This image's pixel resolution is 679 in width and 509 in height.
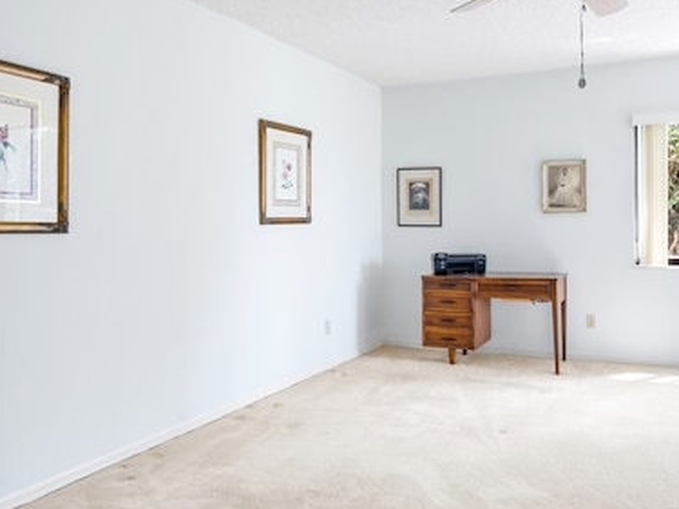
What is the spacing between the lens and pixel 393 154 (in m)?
5.91

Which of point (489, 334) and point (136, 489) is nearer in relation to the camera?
point (136, 489)

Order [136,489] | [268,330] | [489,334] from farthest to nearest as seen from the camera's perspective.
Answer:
[489,334], [268,330], [136,489]

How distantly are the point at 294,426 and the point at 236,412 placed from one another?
49cm

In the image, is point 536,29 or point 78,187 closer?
point 78,187

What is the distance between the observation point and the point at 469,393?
4281 millimetres

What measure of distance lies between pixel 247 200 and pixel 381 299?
2163 millimetres

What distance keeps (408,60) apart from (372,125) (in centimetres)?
97

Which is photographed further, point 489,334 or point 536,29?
point 489,334

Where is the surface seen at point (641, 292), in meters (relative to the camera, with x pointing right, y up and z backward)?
(2.41, -0.30, -4.90)

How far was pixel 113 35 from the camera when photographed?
3.28m

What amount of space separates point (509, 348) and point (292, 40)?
3087 mm

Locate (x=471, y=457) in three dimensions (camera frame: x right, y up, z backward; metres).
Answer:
(0.66, -1.00, -3.17)

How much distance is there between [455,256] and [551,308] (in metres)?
0.93

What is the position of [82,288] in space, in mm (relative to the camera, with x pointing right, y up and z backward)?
(-1178, -153, -3157)

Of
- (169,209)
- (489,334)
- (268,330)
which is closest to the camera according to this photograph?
(169,209)

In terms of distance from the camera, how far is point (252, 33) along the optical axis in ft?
13.8

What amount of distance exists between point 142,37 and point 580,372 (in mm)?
3738

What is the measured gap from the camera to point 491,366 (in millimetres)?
5023

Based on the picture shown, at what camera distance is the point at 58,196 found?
9.92 ft

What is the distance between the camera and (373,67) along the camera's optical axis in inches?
204

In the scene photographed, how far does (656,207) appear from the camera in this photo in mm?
4853

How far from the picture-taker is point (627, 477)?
2829mm
